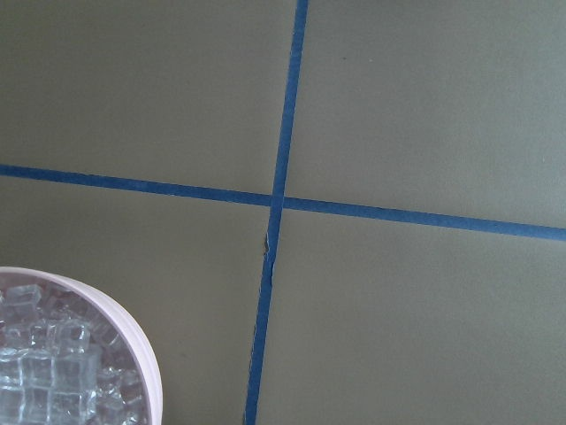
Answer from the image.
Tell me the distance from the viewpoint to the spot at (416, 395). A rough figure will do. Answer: Close to 34 cm.
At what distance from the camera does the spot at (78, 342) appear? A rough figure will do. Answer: Looks like 30 cm.
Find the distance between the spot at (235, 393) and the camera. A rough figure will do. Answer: Estimated at 35 cm.
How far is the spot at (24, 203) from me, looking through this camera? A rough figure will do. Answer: Estimated at 37 cm.
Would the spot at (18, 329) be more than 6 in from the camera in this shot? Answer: yep
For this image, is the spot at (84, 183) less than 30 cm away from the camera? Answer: nope
